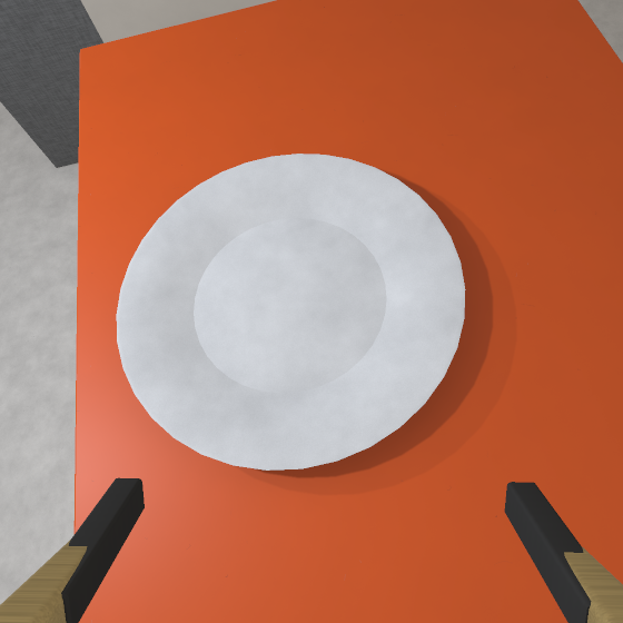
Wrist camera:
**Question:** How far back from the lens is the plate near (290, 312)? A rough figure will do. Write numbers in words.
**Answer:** Forty centimetres.

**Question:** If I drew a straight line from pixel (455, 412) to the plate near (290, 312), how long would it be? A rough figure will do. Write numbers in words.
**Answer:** Fourteen centimetres.

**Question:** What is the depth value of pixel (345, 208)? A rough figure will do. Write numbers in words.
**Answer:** Forty-three centimetres.

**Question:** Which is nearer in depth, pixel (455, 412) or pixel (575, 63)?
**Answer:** Pixel (455, 412).

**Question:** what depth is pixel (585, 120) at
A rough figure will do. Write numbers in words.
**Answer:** Forty-five centimetres.

